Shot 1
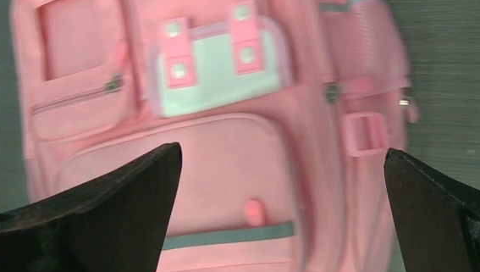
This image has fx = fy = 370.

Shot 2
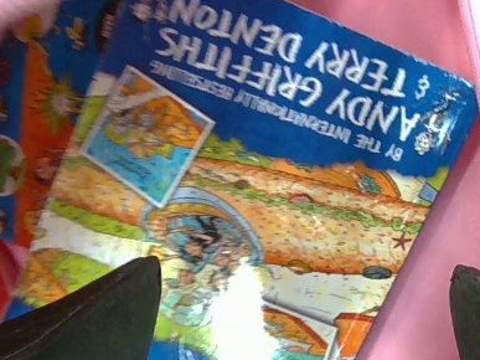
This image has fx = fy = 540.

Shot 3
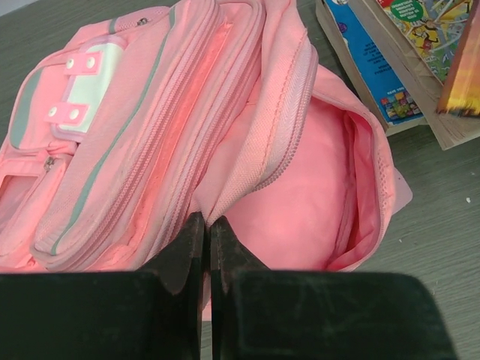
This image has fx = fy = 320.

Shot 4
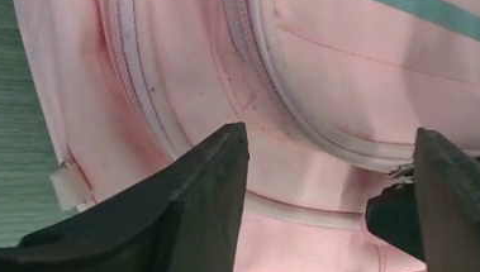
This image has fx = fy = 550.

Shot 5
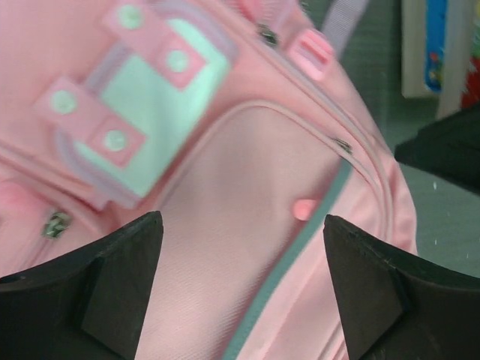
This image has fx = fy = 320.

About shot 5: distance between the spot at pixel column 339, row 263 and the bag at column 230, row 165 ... 5 inches.
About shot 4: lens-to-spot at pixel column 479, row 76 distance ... 8 inches.
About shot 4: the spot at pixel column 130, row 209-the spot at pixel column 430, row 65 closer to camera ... The spot at pixel column 130, row 209.
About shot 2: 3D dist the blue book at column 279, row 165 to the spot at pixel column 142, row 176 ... 2 inches.
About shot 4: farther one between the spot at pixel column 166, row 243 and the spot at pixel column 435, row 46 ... The spot at pixel column 435, row 46.
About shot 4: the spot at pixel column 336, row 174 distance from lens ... 8 inches.
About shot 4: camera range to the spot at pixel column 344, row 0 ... 7 inches.
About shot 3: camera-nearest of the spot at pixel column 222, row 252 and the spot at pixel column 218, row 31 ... The spot at pixel column 222, row 252.
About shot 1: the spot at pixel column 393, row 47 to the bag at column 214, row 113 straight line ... 6 inches.
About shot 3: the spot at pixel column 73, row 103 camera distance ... 12 inches.
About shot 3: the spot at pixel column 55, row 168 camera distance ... 12 inches.
